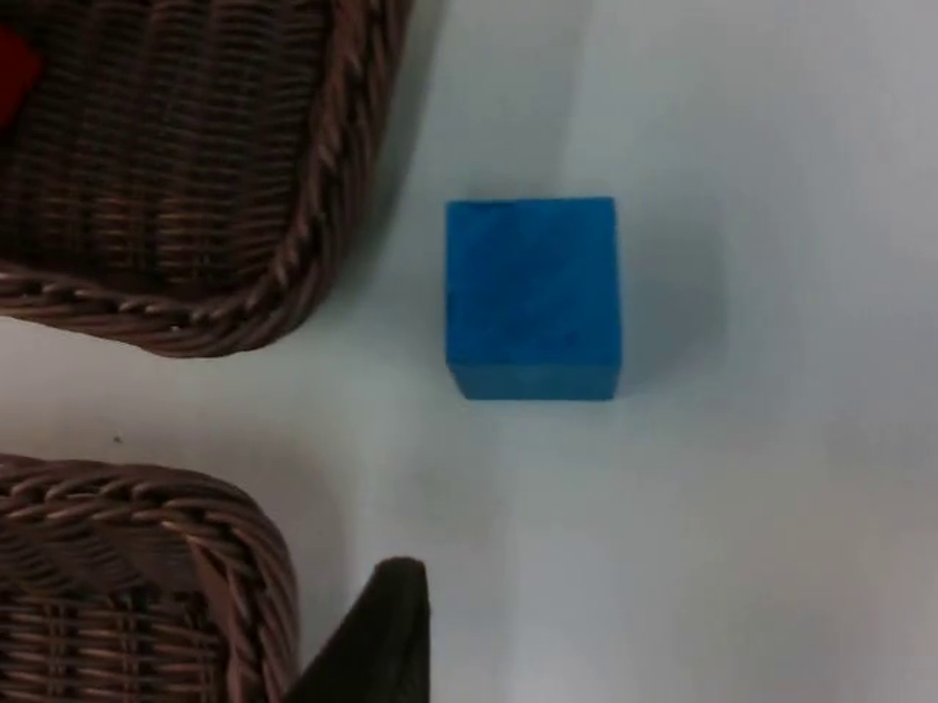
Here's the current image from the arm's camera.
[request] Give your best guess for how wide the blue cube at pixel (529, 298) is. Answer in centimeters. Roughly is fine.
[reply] 5
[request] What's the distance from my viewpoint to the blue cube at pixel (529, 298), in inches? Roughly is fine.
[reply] 10
